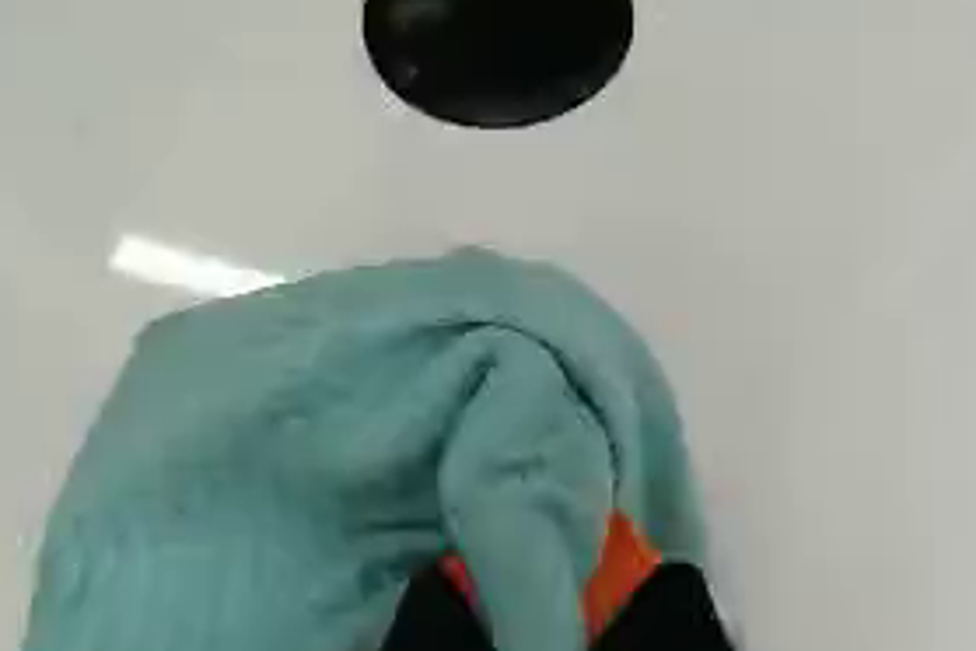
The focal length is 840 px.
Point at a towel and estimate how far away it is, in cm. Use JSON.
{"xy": [323, 435], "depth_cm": 19.6}
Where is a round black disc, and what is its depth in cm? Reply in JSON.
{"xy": [494, 15], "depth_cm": 27.7}
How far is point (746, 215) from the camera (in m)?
0.25
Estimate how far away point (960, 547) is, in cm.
21.7
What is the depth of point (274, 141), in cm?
26.3
